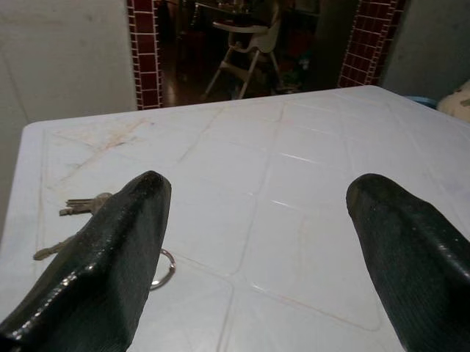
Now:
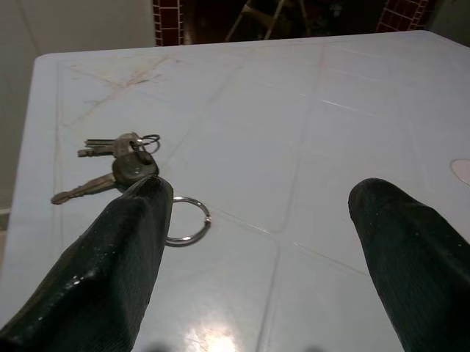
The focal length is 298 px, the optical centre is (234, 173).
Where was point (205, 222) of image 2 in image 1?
[170, 268]
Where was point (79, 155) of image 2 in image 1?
[60, 214]
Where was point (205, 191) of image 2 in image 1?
[172, 240]
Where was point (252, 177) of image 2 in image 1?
[214, 226]
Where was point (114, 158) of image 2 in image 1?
[91, 216]
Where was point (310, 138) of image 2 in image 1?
[266, 188]
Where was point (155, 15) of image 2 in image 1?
[136, 79]
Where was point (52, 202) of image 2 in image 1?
[34, 258]
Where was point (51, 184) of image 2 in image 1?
[33, 242]
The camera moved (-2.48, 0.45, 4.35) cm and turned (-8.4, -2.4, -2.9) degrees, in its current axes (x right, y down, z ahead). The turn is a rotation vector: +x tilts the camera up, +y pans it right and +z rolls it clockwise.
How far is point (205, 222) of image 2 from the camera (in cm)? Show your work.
Match in image 1: (170, 268)
Lens distortion: small
Without the rotation = (170, 268) rotated by (8.4, 2.4, 2.9) degrees = (181, 218)
Shift in x = 181 − 205 = -24 px
Pixels from centre = 181 − 234 = -53 px
Depth = (focal length × move right − pixels from centre × move ahead) ÷ shift = (298 × (-2.48) − (-53) × 4.35) ÷ (-24) = (-739.04 − (-230.55)) ÷ (-24) = -508.49 ÷ (-24) = 21.2 cm
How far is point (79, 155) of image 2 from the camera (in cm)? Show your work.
Match in image 1: (60, 214)
Lens distortion: small
Without the rotation = (60, 214) rotated by (8.4, 2.4, 2.9) degrees = (77, 161)
Shift in y = 161 − 155 = 6 px, too small to triangulate
Depth by eye ≈ 25.2 cm
